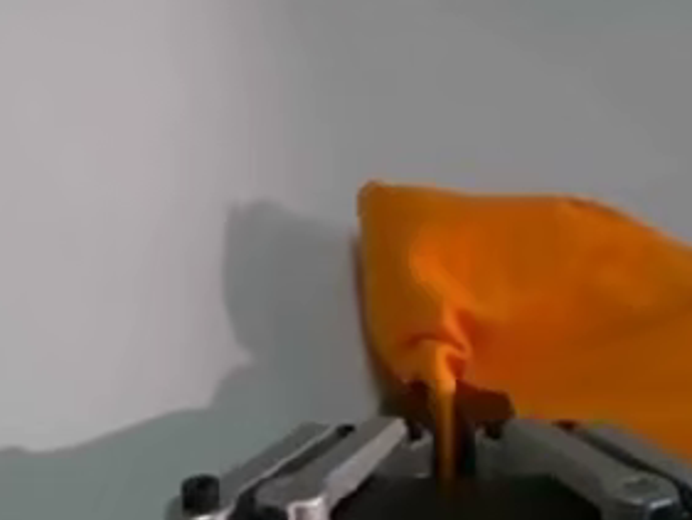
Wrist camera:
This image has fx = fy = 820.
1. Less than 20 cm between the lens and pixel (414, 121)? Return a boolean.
False
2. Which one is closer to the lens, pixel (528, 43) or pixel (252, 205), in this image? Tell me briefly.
Closer: pixel (252, 205)
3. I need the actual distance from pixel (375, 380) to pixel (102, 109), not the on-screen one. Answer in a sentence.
The distance is about 14 cm.
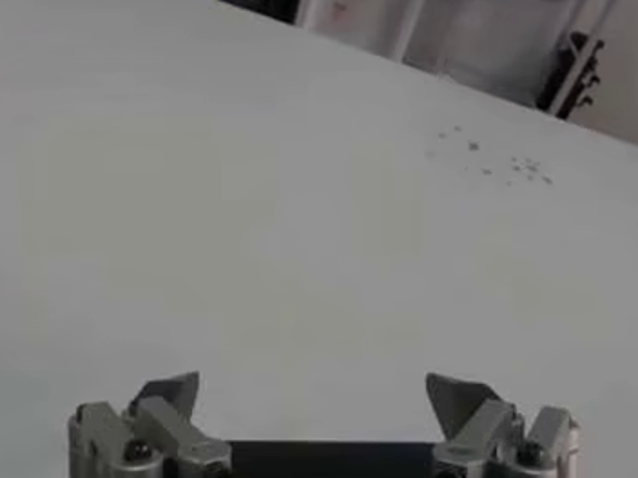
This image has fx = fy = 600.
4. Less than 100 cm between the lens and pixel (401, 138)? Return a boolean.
True
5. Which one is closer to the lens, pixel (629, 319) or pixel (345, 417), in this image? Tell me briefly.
Closer: pixel (345, 417)
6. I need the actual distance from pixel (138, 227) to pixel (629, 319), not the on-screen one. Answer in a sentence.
The distance is about 32 cm.
